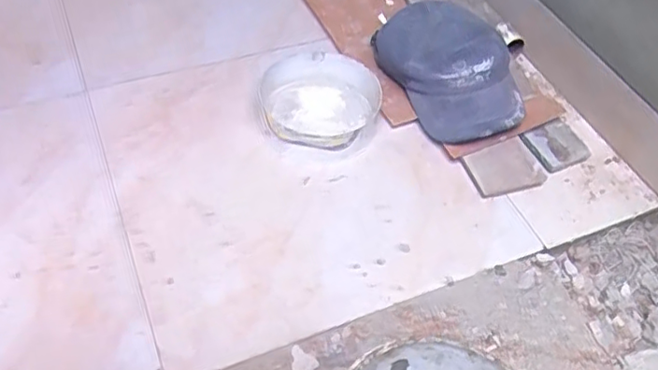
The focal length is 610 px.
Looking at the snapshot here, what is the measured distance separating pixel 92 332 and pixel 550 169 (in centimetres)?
61.6

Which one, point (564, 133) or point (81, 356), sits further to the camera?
point (564, 133)

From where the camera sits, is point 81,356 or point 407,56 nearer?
point 81,356

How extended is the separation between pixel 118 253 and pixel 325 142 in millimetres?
297

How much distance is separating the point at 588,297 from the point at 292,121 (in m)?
0.454

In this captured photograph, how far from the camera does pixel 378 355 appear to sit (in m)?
0.505

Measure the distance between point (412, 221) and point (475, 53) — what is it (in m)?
0.260

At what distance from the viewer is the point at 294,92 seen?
2.925 feet

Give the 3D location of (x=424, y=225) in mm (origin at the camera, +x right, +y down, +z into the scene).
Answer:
(123, 52, 787)

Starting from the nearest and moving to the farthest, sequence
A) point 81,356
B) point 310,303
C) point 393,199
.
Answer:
1. point 81,356
2. point 310,303
3. point 393,199

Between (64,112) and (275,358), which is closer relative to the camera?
(275,358)

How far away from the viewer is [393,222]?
30.97 inches

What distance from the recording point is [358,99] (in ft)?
2.922

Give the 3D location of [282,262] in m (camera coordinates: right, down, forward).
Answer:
(-0.056, 0.094, 0.744)

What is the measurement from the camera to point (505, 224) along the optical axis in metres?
0.797

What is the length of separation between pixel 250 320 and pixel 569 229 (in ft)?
1.376

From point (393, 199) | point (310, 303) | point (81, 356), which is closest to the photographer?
point (81, 356)

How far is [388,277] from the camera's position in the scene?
2.443 feet

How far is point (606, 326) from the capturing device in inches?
28.67

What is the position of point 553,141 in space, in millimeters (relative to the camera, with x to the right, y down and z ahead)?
(314, -61, 857)

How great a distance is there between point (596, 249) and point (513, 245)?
0.117 m

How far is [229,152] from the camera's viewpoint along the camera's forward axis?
836 millimetres

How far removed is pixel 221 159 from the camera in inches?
32.74
